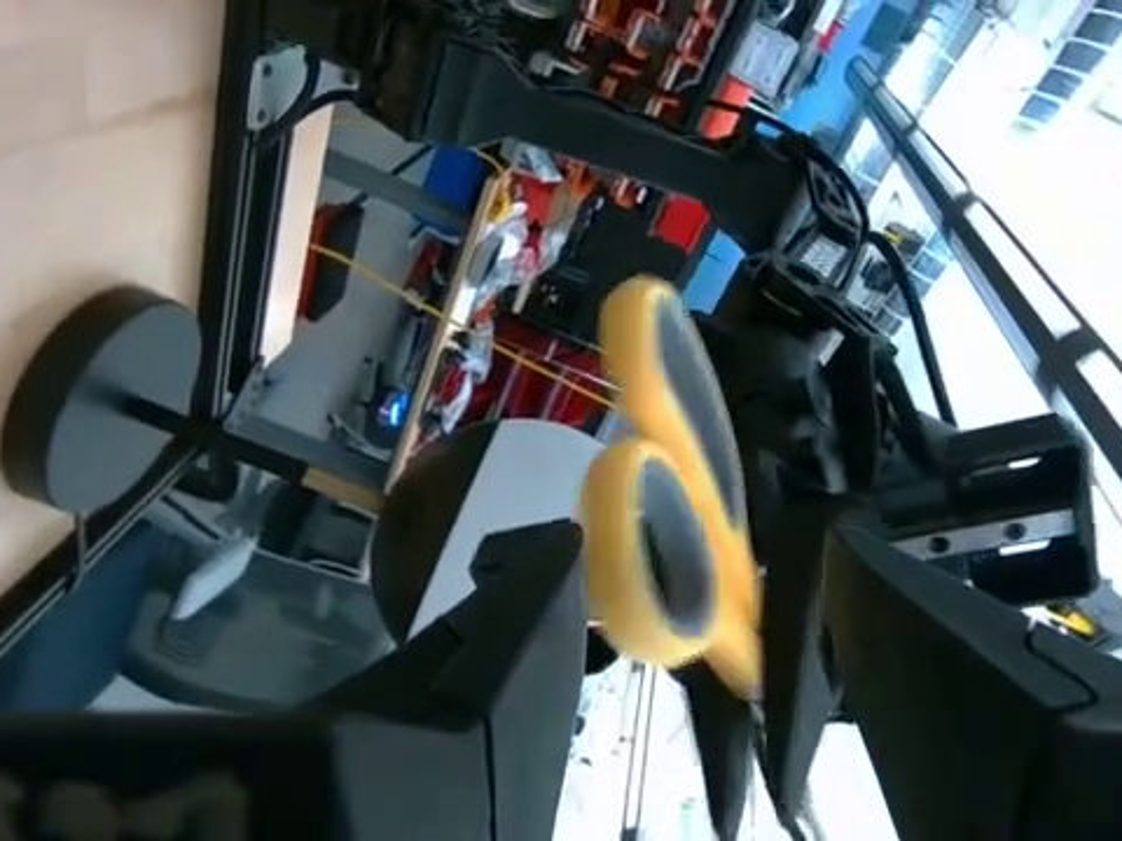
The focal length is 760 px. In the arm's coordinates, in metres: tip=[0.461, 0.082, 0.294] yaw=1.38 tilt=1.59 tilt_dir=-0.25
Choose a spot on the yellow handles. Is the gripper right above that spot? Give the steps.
Yellow handles: pixel (669, 526)
Where the gripper would land: left of the picture
Offset right in the picture ≈ -0.017 m (measured parallel to the ground, though from here the point appears right of the landing spot)
Offset up in the picture ≈ -0.036 m
Picture right, in the arm's axes = (cos(yaw), sin(yaw)) = (cos(1.38), sin(1.38)) = (0.190, 0.982)
Picture up, in the arm's axes = (-sin(yaw), cos(yaw)) = (-0.982, 0.190)
Move = offset right * picture right + offset up * picture up = -0.017 * (0.190, 0.982) + (-0.036) * (-0.982, 0.190) = (0.032, -0.024) m
Goal = tip + move = (0.461, 0.082) + (0.032, -0.024) = (0.493, 0.058) m
Length of the move = sqrt(0.032^2 + (-0.024)^2) = 0.040 m
Lined up (within 0.02 m)? 0.040 >= 0.02, so no
